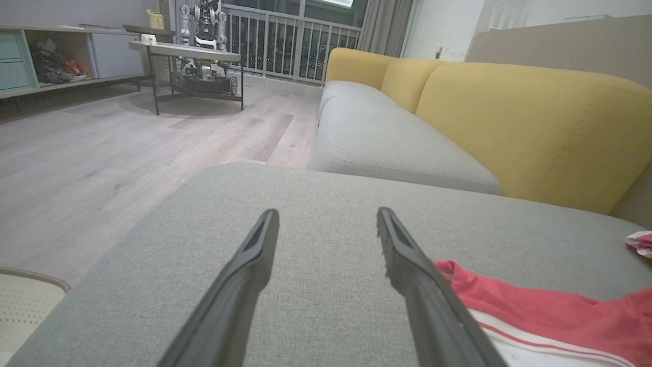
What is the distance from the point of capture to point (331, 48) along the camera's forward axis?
3.398 metres

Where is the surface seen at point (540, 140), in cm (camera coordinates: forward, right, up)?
(68.0, 60.8, 10.0)

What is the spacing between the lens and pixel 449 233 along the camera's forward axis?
358mm

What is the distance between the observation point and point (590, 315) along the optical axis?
0.229 meters

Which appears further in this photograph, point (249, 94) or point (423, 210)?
point (249, 94)

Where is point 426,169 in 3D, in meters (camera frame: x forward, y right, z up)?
(0.707, 0.291, 0.018)

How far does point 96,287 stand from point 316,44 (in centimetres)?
368.6

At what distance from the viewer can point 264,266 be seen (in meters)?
0.081

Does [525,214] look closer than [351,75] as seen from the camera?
Yes

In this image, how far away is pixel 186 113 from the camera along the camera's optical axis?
6.239 ft

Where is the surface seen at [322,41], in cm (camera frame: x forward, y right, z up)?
(336.9, -3.0, 183.9)

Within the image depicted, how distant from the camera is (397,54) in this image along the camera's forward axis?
3286 mm

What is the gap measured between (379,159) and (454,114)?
0.661 metres

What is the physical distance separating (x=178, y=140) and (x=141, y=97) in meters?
1.079

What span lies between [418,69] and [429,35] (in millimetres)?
1096

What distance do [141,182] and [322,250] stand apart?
1.077 m

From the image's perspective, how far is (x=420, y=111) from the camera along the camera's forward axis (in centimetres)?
151.2

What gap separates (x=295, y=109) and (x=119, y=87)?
1.647 m

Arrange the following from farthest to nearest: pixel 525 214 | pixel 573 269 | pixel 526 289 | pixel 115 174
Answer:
pixel 115 174, pixel 525 214, pixel 573 269, pixel 526 289

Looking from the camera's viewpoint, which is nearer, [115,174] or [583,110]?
[583,110]

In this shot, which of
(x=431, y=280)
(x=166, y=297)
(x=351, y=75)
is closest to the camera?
(x=431, y=280)

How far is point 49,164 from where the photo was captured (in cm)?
103.6

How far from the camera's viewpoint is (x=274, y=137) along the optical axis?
168.8cm
